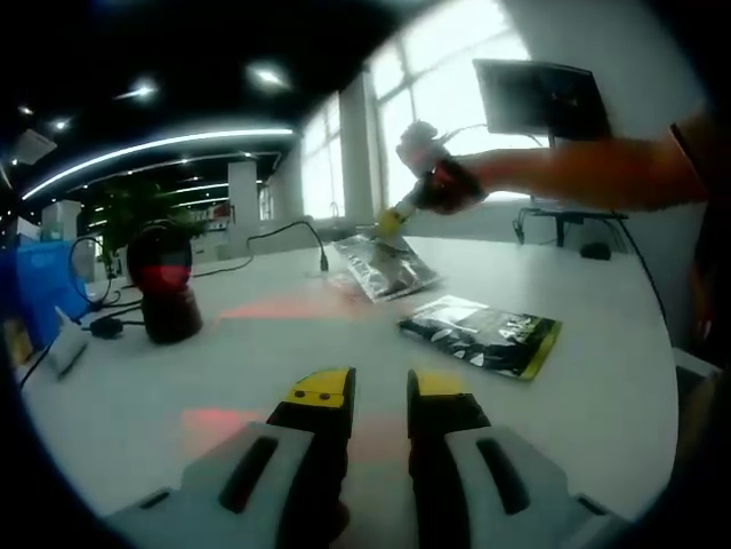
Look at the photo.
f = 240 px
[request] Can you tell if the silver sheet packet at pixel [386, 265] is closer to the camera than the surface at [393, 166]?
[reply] Yes.
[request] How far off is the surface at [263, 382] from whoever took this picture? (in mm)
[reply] 157 mm.
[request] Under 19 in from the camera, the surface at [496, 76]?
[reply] No.
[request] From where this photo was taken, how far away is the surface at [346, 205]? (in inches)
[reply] 113.2 in.
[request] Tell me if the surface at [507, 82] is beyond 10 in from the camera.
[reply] Yes.
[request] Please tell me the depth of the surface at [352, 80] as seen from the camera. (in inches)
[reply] 88.2 in.
